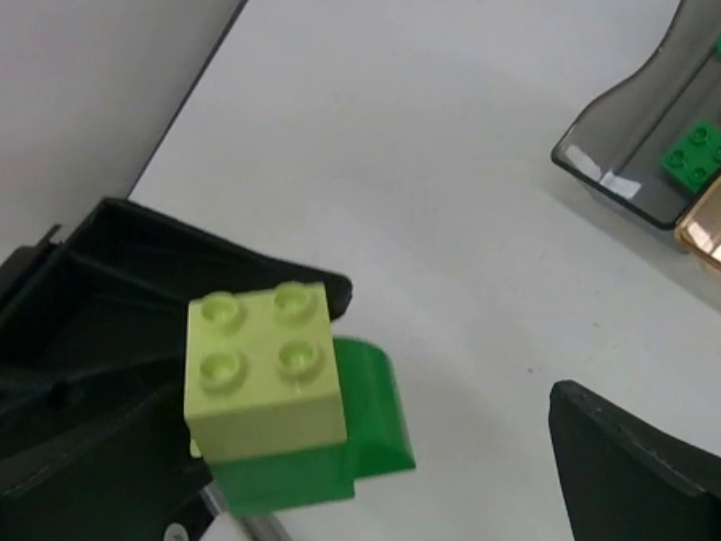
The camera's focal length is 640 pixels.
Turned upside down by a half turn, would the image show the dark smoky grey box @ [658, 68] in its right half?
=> No.
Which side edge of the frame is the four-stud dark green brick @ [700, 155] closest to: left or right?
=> Right.
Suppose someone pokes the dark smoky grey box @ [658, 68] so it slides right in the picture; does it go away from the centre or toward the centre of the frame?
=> Away from the centre.
